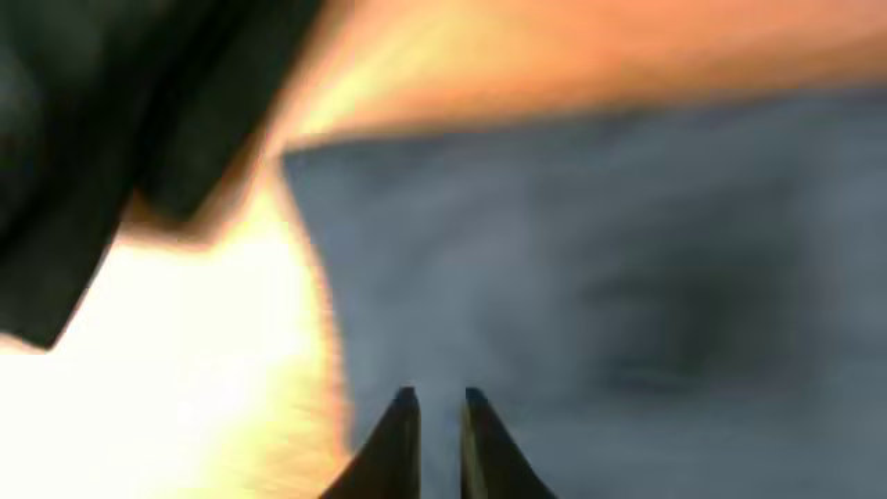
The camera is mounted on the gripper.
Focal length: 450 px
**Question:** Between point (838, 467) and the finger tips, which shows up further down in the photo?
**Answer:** point (838, 467)

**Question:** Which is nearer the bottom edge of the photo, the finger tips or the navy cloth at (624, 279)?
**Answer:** the finger tips

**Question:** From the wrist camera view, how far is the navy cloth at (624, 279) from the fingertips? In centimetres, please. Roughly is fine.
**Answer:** 9 centimetres

